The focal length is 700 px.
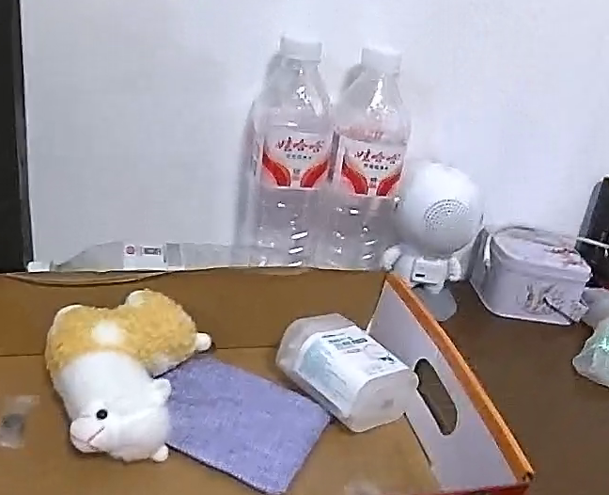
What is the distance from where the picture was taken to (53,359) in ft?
1.36

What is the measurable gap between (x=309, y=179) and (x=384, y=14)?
0.16 meters

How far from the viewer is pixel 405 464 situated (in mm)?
447

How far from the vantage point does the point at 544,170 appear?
0.69 m

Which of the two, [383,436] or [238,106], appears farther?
[238,106]

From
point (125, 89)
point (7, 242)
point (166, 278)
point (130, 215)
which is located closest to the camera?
point (7, 242)

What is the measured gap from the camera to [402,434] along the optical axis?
0.47 m

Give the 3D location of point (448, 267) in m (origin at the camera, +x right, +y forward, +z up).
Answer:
(0.133, 0.642, -0.014)

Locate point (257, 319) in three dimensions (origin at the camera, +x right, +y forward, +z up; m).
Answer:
(-0.035, 0.520, -0.053)

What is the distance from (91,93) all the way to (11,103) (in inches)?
5.20

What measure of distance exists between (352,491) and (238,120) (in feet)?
1.02

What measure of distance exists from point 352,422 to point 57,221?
0.991ft

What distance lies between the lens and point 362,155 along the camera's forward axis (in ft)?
1.83

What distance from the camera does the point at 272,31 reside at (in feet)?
1.81

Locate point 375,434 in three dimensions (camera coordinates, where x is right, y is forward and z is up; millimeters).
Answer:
(50, 469, -124)

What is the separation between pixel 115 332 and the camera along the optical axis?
0.42 meters

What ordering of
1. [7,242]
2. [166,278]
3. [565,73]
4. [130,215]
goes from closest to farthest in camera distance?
[7,242] < [166,278] < [130,215] < [565,73]

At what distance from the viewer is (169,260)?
1.697ft

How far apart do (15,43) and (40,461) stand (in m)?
0.26

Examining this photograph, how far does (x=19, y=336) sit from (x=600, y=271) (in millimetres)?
581

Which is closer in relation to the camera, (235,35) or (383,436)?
(383,436)

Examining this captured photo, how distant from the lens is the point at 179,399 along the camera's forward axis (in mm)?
448

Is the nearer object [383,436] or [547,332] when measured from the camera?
[383,436]
